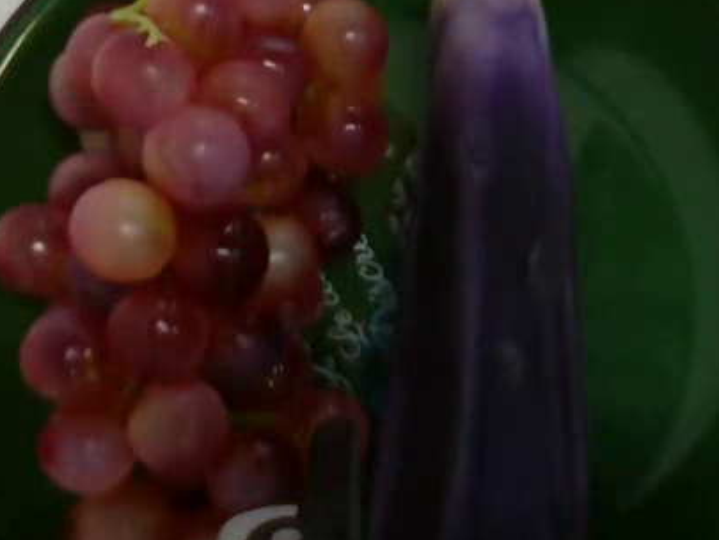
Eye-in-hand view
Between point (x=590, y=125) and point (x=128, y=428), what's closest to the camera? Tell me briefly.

Between point (x=590, y=125) and point (x=128, y=428), the lens is nearest to point (x=128, y=428).

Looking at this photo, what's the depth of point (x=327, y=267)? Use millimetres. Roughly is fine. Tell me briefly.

Looking through the camera, point (x=327, y=267) is about 279 mm away.

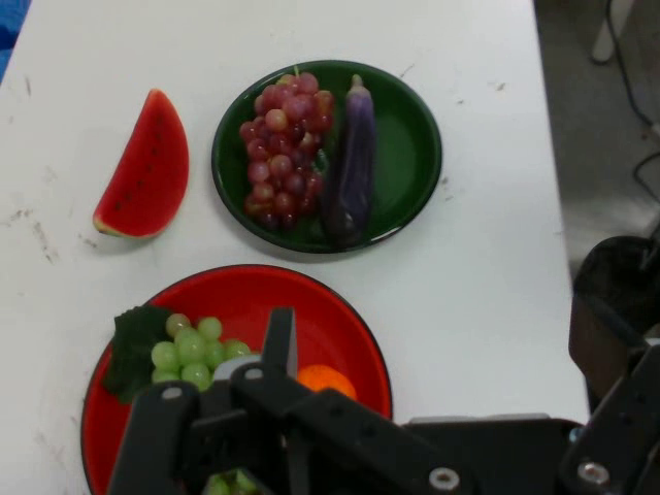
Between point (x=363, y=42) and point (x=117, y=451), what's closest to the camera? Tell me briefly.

Between point (x=363, y=42) and point (x=117, y=451), the lens is nearest to point (x=117, y=451).

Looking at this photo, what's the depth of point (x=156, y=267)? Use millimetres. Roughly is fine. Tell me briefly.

Looking through the camera, point (x=156, y=267) is about 587 mm away.

